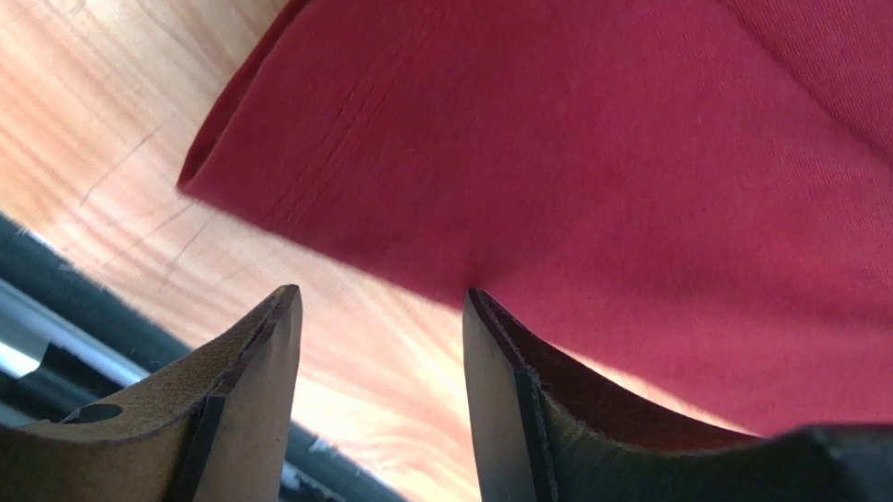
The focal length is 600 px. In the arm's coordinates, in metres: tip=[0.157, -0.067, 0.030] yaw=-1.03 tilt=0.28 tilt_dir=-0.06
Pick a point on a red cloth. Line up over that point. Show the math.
Red cloth: at (589, 101)
Where the gripper would land: (372, 261)
Gap right in the image ≈ 0.054 m
Gap up in the image ≈ 0.042 m
Image right, in the arm's axes = (cos(yaw), sin(yaw)) = (cos(-1.03), sin(-1.03)) = (0.515, -0.857)
Image up, in the arm's axes = (-sin(yaw), cos(yaw)) = (0.857, 0.515)
Move = gap right * image right + gap up * image up = 0.054 * (0.515, -0.857) + 0.042 * (0.857, 0.515) = (0.064, -0.025) m
Target = tip + move = (0.157, -0.067) + (0.064, -0.025) = (0.221, -0.092) m
Length of the move = sqrt(0.064^2 + (-0.025)^2) = 0.069 m
Lined up to begin with (within 0.02 m)? 0.069 >= 0.02, so no
